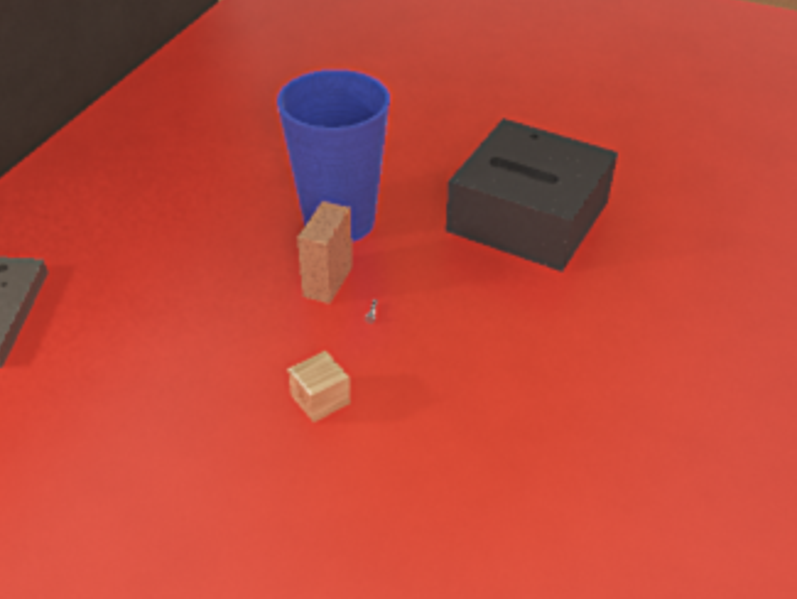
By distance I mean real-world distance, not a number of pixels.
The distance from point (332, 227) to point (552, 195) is 16.1cm.
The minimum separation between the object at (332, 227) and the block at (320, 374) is 7.0cm.
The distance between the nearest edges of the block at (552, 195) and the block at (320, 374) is 17.1cm.
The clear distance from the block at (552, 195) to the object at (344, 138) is 4.9cm.
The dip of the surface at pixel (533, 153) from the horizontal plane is 1°.
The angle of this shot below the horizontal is 43°.
